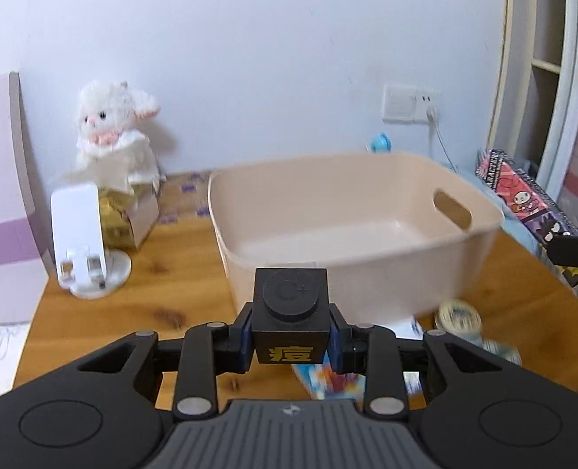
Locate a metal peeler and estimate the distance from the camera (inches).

The camera can't see the metal peeler from here.

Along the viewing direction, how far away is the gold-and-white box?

around 16.3 inches

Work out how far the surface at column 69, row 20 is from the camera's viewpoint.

around 16.4 inches

